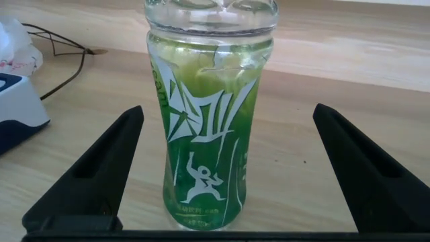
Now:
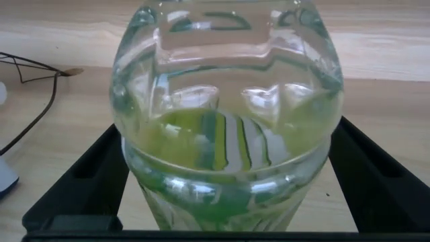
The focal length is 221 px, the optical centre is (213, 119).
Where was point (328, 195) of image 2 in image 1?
[305, 162]
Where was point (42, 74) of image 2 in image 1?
[72, 51]
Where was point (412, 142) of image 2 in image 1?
[392, 134]
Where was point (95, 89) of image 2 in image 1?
[117, 66]
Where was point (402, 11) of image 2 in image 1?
[399, 22]
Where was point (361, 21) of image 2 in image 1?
[362, 28]
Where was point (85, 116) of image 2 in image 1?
[107, 85]
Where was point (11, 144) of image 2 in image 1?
[44, 97]
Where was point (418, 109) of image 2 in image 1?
[406, 111]
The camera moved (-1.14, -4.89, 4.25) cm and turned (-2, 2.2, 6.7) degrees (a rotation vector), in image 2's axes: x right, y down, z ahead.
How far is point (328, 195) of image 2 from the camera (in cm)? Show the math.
Match in image 1: (305, 162)
Lens distortion: small
Without the rotation = (305, 162) rotated by (2, -2.2, -6.7) degrees = (299, 143)
Parallax in y = 143 − 195 = -52 px
Pixels from centre = 143 − 119 = 24 px
Depth = (focal length × move down − pixels from centre × move ahead) ÷ parallax = (221 × (-4.89) − 24 × 4.25) ÷ (-52) = (-1080.69 − 102) ÷ (-52) = -1182.69 ÷ (-52) = 22.7 cm
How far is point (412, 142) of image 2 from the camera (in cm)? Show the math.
Match in image 1: (392, 134)
Lens distortion: small
Without the rotation = (392, 134) rotated by (2, -2.2, -6.7) degrees = (378, 106)
Parallax in y = 106 − 142 = -36 px
Pixels from centre = 106 − 119 = -13 px
Depth = (focal length × move down − pixels from centre × move ahead) ÷ parallax = (221 × (-4.89) − (-13) × 4.25) ÷ (-36) = (-1080.69 − (-55.25)) ÷ (-36) = -1025.44 ÷ (-36) = 28.5 cm
